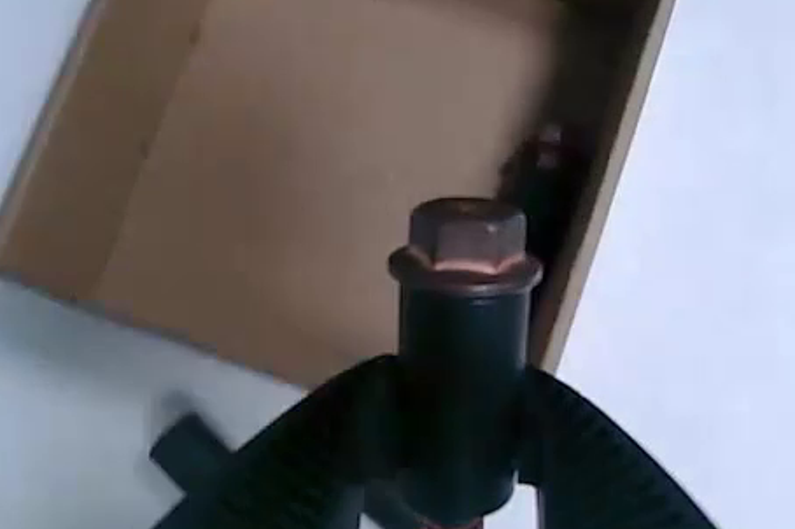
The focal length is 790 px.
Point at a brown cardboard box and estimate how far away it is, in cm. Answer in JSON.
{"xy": [331, 39], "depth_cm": 27.3}
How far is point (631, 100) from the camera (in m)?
0.218
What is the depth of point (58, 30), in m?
0.264
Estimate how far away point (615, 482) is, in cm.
10.5
